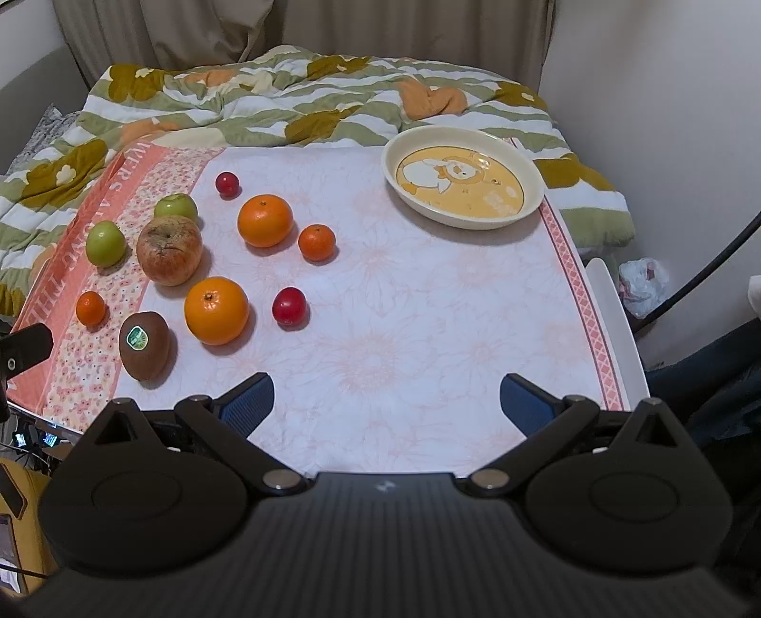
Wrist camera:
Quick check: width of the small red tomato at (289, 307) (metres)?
I'd put it at 0.030 m.
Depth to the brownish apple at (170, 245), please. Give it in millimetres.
I'd estimate 285 mm.
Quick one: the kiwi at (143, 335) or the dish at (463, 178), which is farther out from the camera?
Probably the dish.
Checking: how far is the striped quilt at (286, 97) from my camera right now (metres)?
Approximately 0.936 m.
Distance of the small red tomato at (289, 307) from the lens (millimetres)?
291 mm from the camera.
